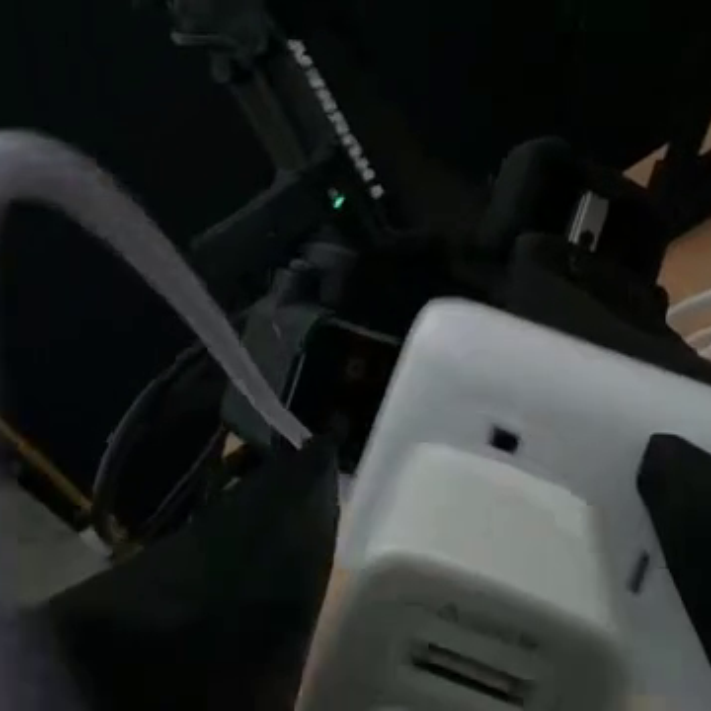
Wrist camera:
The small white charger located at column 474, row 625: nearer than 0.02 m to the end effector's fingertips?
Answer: no
